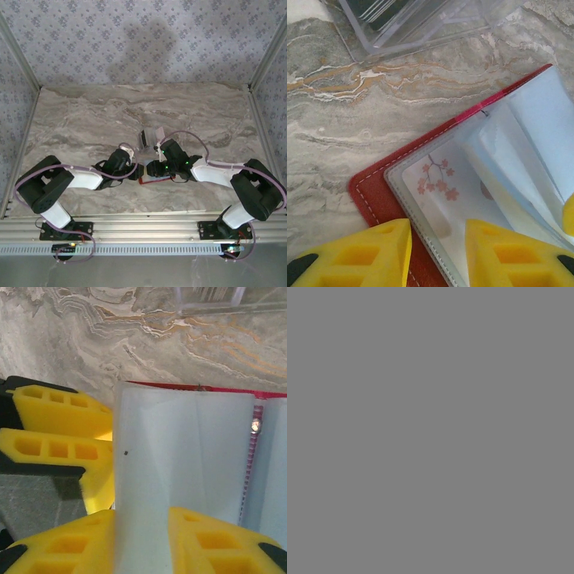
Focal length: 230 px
- How much more must the gripper move forward for its fingers to be level with the pale blue pocket leaf at [154, 460]?
- 2.8 centimeters
- Where is the pale blue pocket leaf at [154, 460] vertically relative to where my hand is pointing, in the wrist camera image?
- 1.0 centimeters up
